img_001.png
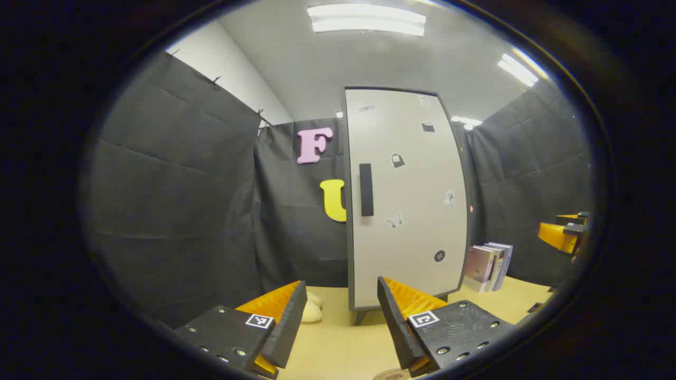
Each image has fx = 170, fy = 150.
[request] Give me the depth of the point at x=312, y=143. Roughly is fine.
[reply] 1273 millimeters.
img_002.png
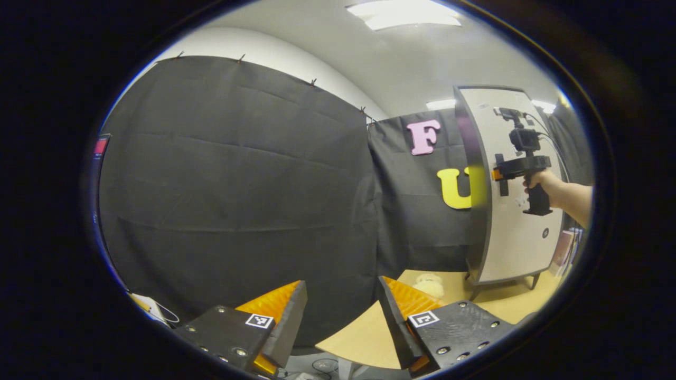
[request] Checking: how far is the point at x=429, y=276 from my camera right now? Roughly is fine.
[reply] 592 millimeters.
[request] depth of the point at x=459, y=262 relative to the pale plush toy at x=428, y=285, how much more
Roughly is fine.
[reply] 300 millimeters.
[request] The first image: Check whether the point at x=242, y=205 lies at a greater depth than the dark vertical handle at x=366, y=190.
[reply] Yes.
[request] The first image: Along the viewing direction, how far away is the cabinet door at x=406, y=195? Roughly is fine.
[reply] 446 millimeters.
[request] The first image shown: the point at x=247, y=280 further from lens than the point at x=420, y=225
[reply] Yes.
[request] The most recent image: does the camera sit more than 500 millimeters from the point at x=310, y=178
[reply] Yes.
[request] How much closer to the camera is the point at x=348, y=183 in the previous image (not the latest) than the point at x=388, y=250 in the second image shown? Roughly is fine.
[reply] 660 millimeters.
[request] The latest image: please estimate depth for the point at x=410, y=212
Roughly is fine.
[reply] 1101 millimeters.
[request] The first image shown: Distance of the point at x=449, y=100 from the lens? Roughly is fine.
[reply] 1895 millimeters.
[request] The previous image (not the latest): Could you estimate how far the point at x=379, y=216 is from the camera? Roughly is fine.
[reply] 446 millimeters.
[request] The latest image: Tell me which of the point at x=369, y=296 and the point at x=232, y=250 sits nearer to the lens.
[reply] The point at x=232, y=250.
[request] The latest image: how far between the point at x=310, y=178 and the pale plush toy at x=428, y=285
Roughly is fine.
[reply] 819 millimeters.
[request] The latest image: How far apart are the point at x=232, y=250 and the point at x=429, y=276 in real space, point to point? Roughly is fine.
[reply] 846 millimeters.
